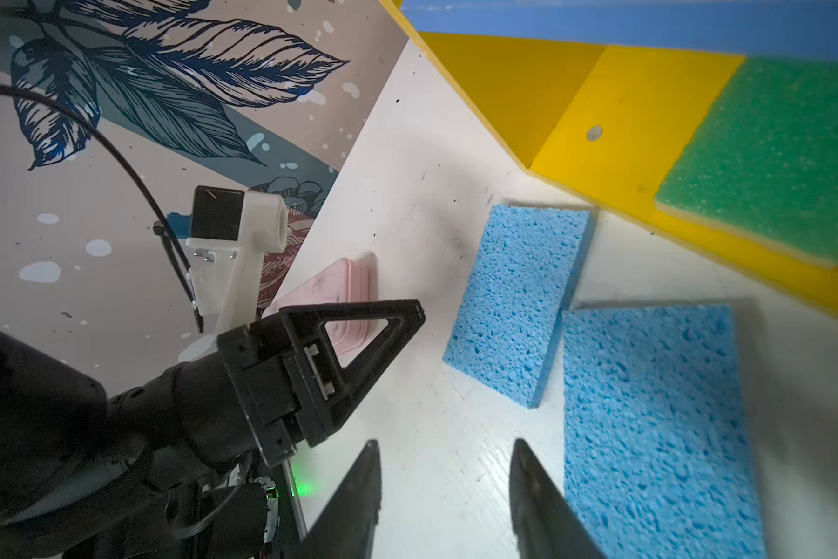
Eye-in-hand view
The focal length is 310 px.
- Which way should the blue sponge near 659,480 be pushed to move it toward the nearest side edge of the photo, left or right?
= right
- If a gradient fades the image to black at its top edge, which of the blue sponge near 659,480 or the green sponge near 783,169 would be dimmed more?
= the green sponge
- If the image were cropped to keep only x >= width / 2, would the blue sponge near 659,480 be cut out?
= no
- If the gripper shifted slightly right, as seen from its camera, would its distance to the green sponge near 783,169 become larger or smaller?
= smaller
